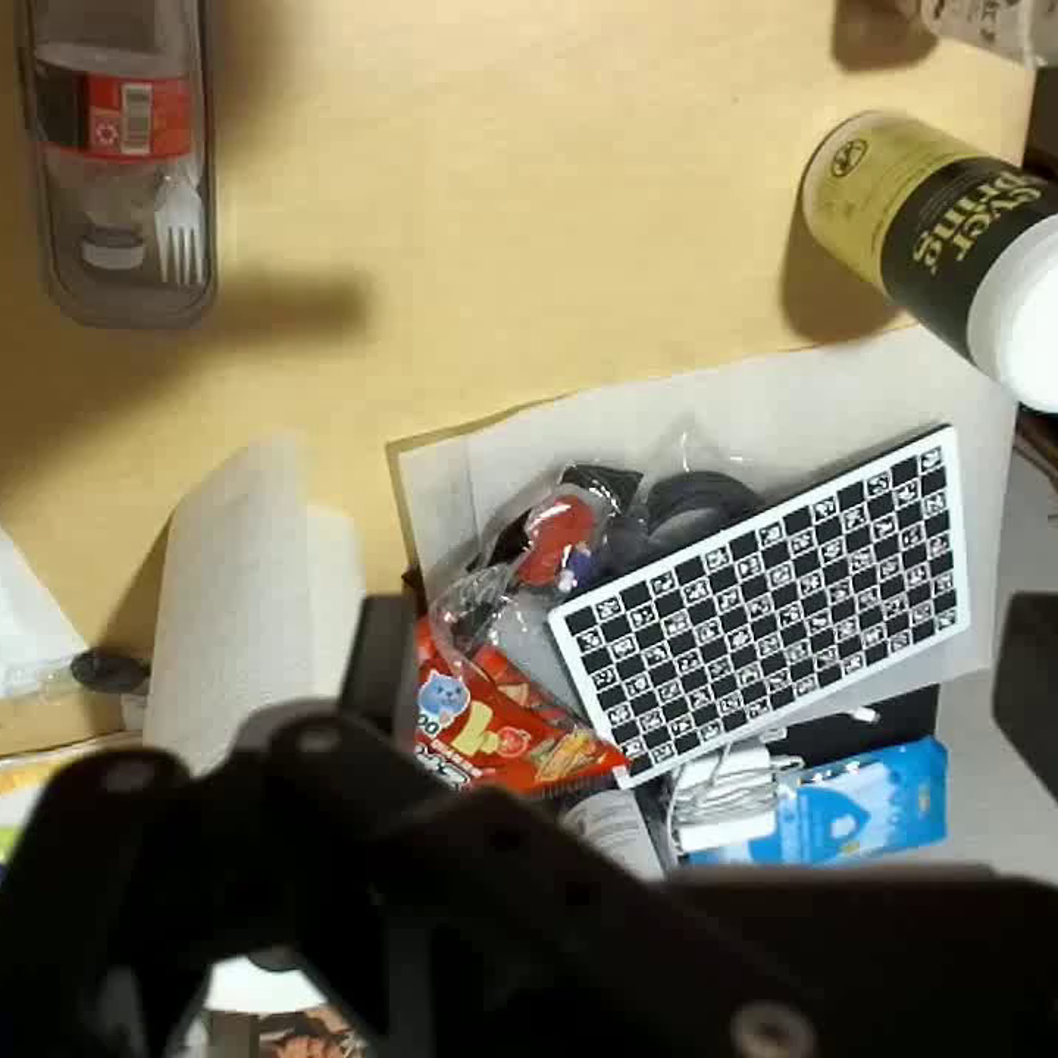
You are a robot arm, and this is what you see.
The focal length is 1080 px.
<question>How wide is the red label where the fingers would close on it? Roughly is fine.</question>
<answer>Roughly 32 millimeters</answer>
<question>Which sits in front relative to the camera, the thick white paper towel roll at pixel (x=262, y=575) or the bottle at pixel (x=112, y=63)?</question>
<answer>The bottle</answer>
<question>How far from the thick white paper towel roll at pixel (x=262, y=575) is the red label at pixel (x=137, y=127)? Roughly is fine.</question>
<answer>Roughly 232 millimeters</answer>
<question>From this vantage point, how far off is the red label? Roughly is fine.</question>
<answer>Roughly 468 millimeters</answer>
